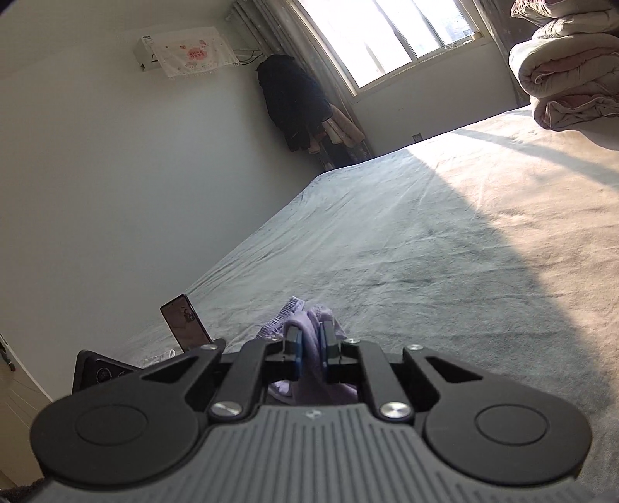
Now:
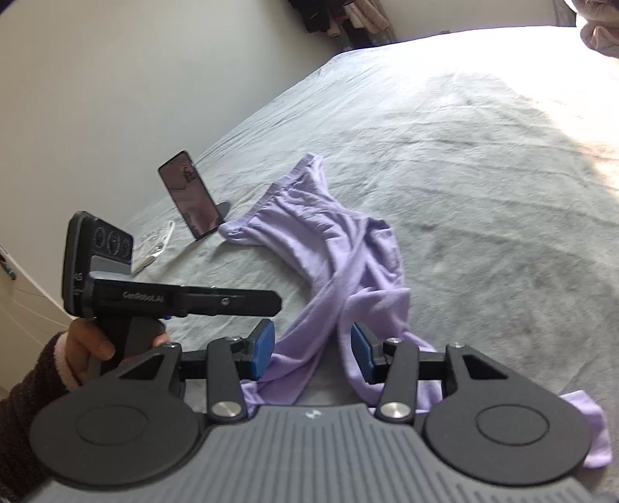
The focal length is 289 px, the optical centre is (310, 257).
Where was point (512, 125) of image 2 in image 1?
[466, 253]
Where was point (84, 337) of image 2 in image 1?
hidden
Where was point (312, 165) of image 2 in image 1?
[295, 311]
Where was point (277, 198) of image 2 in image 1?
hidden
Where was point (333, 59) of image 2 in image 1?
[315, 181]
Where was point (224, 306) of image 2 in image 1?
hidden
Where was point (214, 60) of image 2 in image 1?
[205, 182]
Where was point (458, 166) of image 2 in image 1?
[416, 307]
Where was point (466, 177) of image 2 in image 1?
[422, 317]
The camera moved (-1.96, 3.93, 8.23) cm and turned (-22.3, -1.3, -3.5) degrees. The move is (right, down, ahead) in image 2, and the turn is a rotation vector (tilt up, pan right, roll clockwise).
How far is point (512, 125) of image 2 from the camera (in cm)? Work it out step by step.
In image 1: (466, 253)
Lens distortion: too large to triangulate
Depth by eye ≈ 31.0 cm
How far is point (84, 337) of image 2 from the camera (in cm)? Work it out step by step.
In image 1: hidden, so can't triangulate
Depth by eye ≈ 18.2 cm
